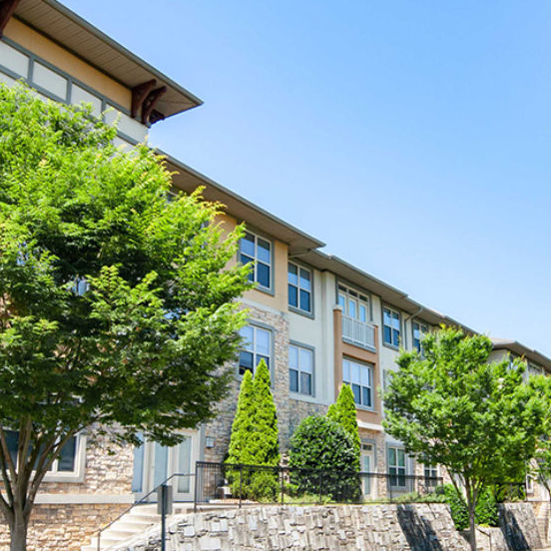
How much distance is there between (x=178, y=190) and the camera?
22836 millimetres

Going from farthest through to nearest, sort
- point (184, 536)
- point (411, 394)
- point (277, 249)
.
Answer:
point (277, 249) → point (411, 394) → point (184, 536)

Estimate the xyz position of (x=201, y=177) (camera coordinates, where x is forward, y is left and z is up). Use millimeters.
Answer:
(22198, 2281, 3023)

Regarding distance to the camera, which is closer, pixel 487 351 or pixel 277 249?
pixel 487 351

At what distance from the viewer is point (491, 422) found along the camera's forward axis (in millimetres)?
21350

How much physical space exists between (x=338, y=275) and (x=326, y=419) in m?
8.26

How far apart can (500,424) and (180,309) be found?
13858 mm

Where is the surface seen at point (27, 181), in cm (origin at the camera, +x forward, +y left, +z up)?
(1044, 355, 135)

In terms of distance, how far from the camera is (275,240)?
27.0m

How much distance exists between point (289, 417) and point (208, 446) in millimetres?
4427

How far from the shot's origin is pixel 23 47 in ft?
59.9

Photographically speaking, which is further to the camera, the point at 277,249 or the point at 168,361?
the point at 277,249

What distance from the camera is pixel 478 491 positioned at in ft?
76.0

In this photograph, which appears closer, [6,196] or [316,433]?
[6,196]

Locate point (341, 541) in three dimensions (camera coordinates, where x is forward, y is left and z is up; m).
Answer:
(20.77, -1.97, -7.90)

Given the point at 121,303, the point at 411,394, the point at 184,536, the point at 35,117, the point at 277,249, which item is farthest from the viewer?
the point at 277,249

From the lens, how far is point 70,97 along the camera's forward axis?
1928 centimetres

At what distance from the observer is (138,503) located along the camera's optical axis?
59.8 feet

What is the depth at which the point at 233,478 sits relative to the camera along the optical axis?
20.5m

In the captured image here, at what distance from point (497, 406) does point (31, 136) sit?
16.0 meters

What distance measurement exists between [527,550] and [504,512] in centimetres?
220

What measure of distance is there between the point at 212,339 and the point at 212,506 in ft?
31.7

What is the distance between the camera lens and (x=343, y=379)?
97.6 ft
